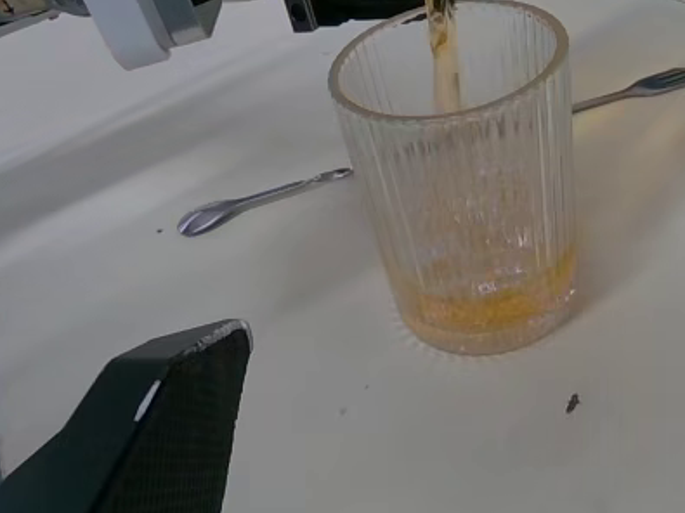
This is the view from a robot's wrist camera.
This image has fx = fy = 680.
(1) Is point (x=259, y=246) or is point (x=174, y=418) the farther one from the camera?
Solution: point (x=259, y=246)
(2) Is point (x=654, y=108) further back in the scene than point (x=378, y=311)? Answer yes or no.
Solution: Yes
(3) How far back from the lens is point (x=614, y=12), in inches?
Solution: 14.6
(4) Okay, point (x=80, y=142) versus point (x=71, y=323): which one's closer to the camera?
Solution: point (x=71, y=323)
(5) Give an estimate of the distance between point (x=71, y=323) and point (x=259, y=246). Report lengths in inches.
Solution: 3.2
